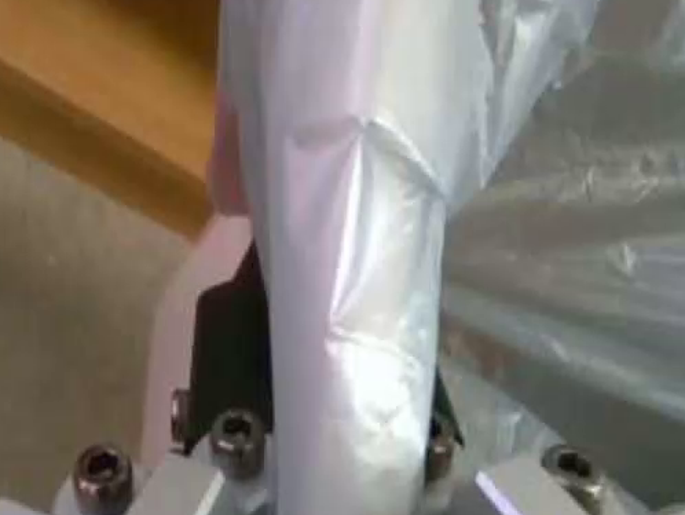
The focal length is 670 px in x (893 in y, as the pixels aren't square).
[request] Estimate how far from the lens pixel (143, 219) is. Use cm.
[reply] 49.8 centimeters
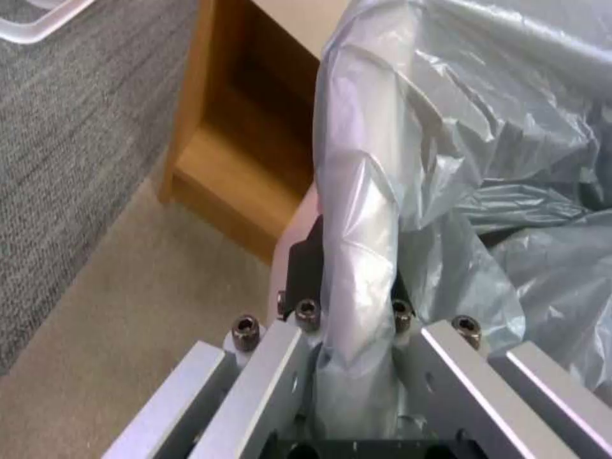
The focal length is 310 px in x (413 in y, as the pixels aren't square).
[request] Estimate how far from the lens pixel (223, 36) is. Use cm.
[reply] 38.7 centimeters
